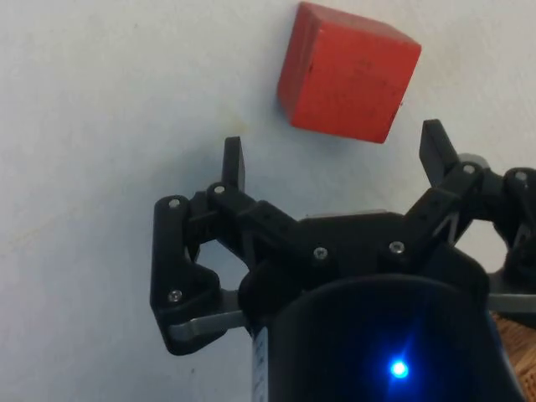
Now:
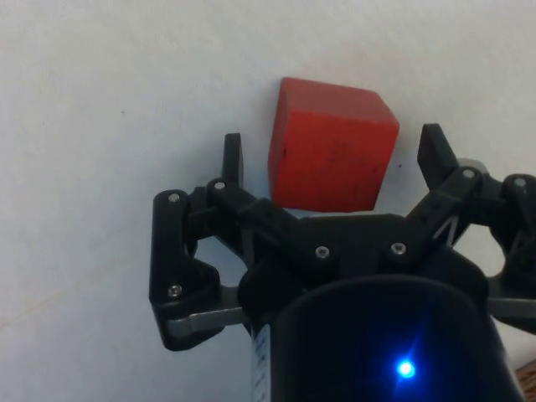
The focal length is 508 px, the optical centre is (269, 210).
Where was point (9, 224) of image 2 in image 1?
[5, 141]
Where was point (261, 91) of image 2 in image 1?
[278, 14]
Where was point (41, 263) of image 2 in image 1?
[36, 186]
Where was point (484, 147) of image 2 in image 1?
[480, 89]
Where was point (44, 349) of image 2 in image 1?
[31, 282]
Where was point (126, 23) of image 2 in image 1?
out of view
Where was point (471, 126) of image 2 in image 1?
[471, 66]
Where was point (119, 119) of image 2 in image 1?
[132, 32]
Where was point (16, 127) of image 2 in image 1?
[22, 33]
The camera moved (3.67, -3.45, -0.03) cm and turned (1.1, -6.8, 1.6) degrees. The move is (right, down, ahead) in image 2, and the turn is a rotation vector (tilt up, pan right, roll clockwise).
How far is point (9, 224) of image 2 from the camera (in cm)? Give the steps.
Match in image 1: (5, 141)
Lens distortion: small
Corrected for the turn = (5, 141) rotated by (-1.1, 6.8, -1.6) degrees = (76, 160)
Disparity in x = 76 - 9 = 67 px
Pixels from centre = 76 - 269 = -193 px
Depth = (focal length * move right - pixels from centre * move ahead) / disparity = (508 * 3.67 - (-193) * (-0.03)) / 67 = (1864.36 - 5.79) / 67 = 1858.57 / 67 = 27.7 cm
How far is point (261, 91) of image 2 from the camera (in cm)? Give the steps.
Match in image 1: (278, 14)
Lens distortion: small
Corrected for the turn = (278, 14) rotated by (-1.1, 6.8, -1.6) degrees = (333, 22)
Disparity in x = 333 - 261 = 72 px
Pixels from centre = 333 - 269 = 64 px
Depth = (focal length * move right - pixels from centre * move ahead) / disparity = (508 * 3.67 - 64 * (-0.03)) / 72 = (1864.36 - (-1.92)) / 72 = 1866.28 / 72 = 25.9 cm
